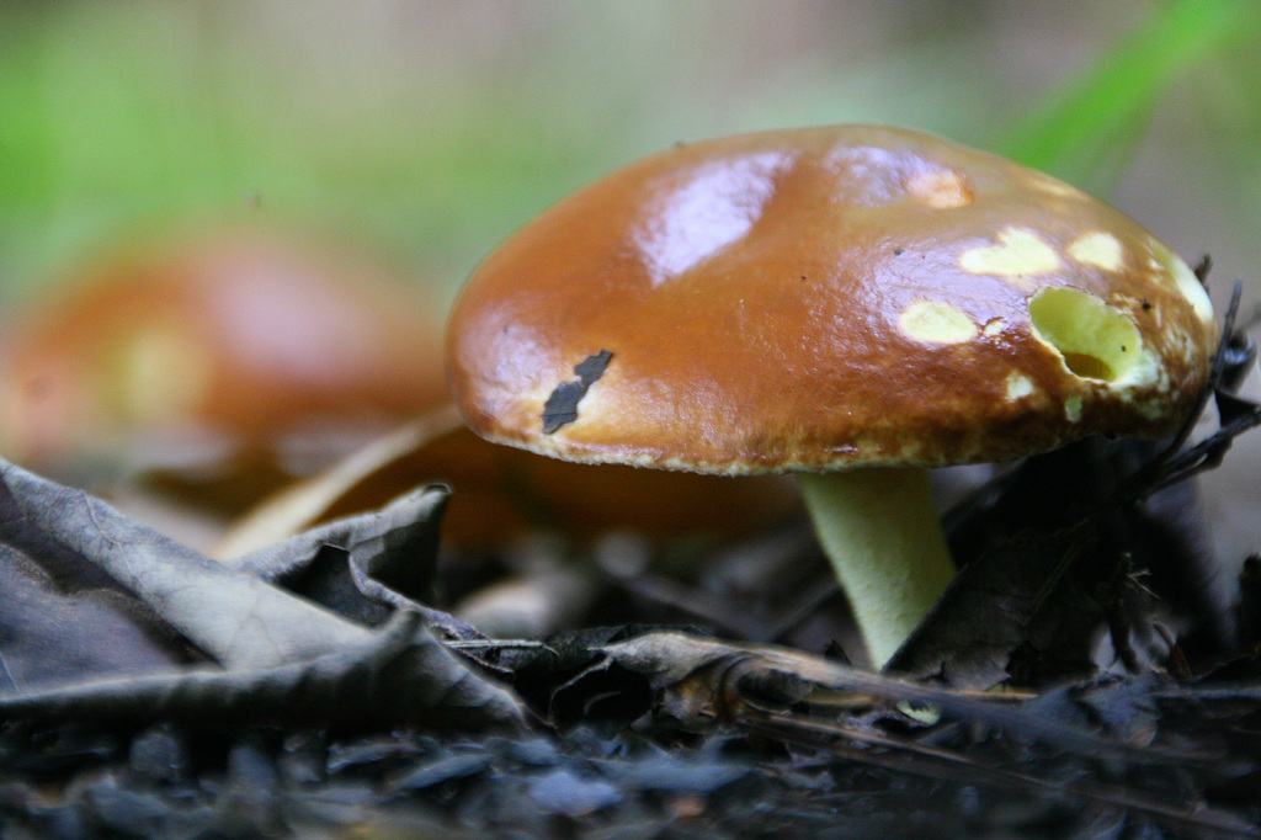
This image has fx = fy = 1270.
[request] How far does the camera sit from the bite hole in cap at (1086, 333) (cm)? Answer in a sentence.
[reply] From the viewpoint of this photo, the bite hole in cap at (1086, 333) is 12.1 cm away.
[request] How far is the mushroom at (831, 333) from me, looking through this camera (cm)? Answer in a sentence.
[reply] The mushroom at (831, 333) lies at roughly 11.7 cm from the camera.
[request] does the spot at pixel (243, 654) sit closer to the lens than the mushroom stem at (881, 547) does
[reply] Yes
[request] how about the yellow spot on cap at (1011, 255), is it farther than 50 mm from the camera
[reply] Yes
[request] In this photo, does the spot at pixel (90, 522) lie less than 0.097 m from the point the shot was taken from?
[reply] No
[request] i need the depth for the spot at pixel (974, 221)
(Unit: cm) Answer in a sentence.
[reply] The distance between the lens and the spot at pixel (974, 221) is 12.4 cm.
